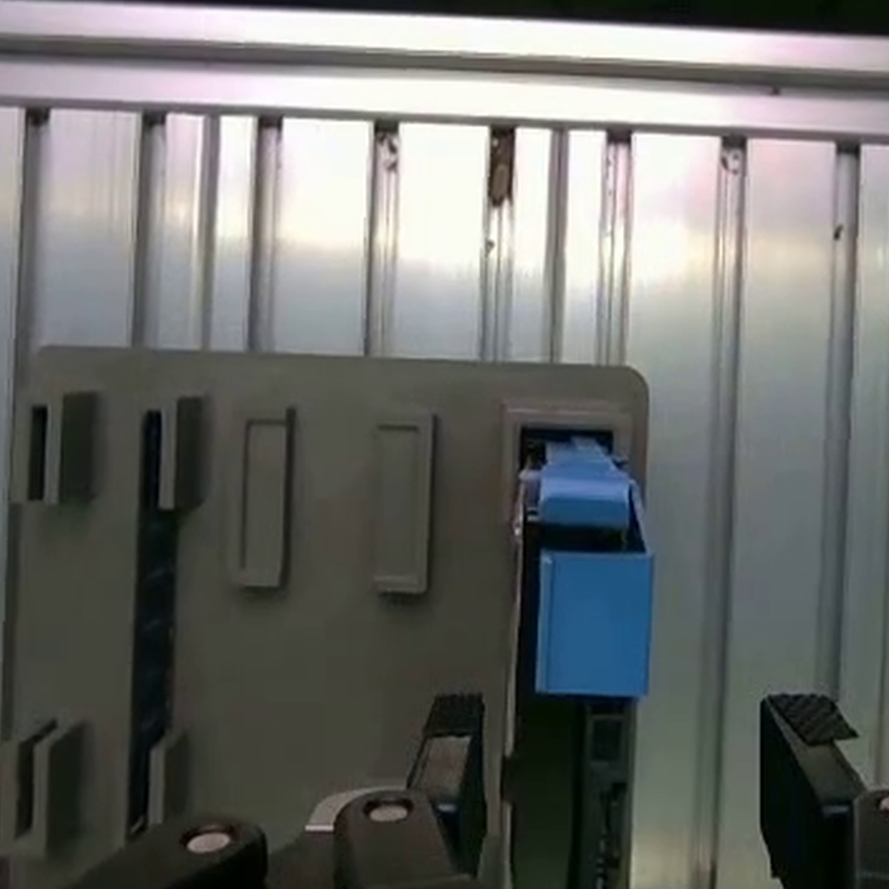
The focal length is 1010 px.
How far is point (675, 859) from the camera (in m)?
0.344
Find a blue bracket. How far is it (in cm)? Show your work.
Location: (594, 630)
Opposite edges: (539, 569), (652, 569)
Size in the image = 652 - 539 = 113 px
Physical size ~ 2.1 cm
Depth = focal length * physical size / size in the image = 1010 * 2.1 / 113 = 18.8 cm
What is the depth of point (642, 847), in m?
0.343
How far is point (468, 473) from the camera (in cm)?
33.3
